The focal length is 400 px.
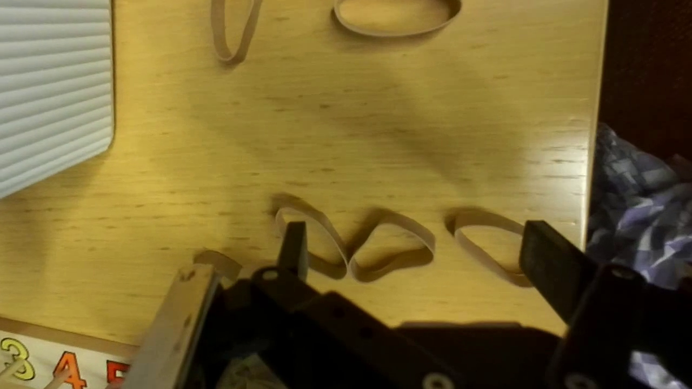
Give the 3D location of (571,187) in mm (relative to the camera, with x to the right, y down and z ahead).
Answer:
(111, -3, 194)

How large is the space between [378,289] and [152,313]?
158 millimetres

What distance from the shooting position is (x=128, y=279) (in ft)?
0.87

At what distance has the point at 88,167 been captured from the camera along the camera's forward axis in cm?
24.3

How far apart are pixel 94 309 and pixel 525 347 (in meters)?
0.29

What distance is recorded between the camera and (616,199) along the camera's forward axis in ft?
0.90

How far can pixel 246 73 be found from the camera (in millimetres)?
206

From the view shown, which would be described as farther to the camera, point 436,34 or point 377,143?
point 377,143

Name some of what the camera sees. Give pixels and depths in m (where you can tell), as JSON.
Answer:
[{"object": "table", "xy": [324, 146], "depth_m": 0.211}, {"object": "tub", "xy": [54, 97], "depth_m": 0.180}, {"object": "bands", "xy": [401, 261]}]

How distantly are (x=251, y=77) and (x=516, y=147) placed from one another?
0.14 m

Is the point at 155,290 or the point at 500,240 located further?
the point at 155,290

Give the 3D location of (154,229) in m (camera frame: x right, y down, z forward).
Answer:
(-0.119, 0.022, 0.248)

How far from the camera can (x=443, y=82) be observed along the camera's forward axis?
18.9cm

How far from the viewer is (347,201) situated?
0.717ft

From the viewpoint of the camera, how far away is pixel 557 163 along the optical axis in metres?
0.19

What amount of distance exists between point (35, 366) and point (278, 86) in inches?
11.37

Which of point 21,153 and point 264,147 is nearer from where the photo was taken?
point 21,153

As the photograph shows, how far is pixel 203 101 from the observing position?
0.21 meters
